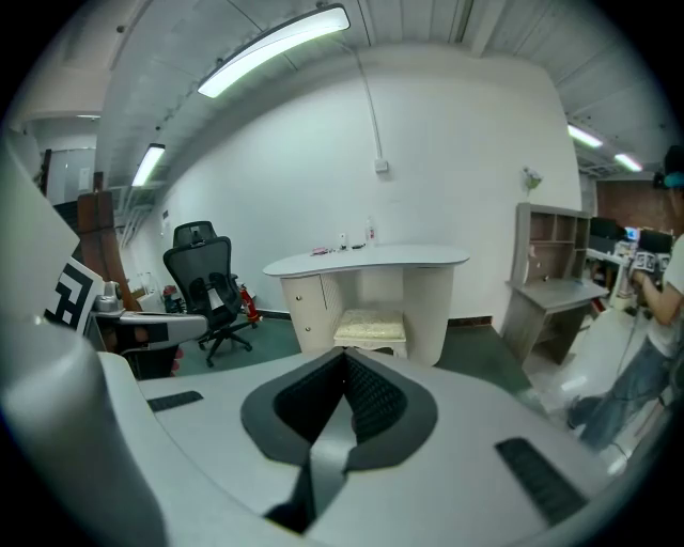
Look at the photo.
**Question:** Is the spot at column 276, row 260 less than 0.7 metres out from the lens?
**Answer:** No.

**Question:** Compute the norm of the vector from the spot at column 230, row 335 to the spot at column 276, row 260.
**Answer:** Roughly 0.83 metres.

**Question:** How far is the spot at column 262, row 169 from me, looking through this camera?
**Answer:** Roughly 1.23 metres.

